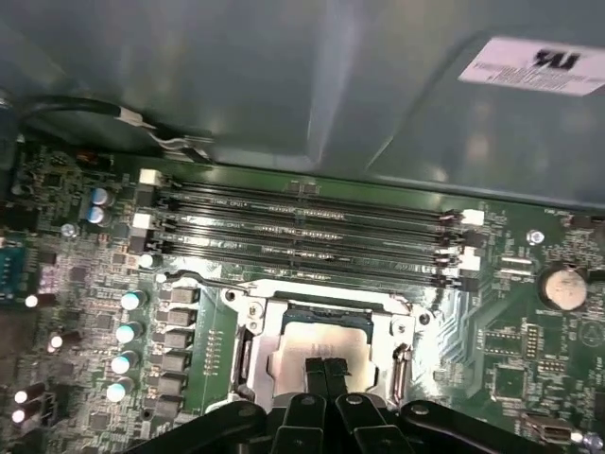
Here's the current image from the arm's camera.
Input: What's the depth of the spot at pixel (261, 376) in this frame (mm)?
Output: 171 millimetres
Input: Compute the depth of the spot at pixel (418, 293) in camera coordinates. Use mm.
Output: 182 millimetres
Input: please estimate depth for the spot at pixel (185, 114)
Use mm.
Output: 139 millimetres
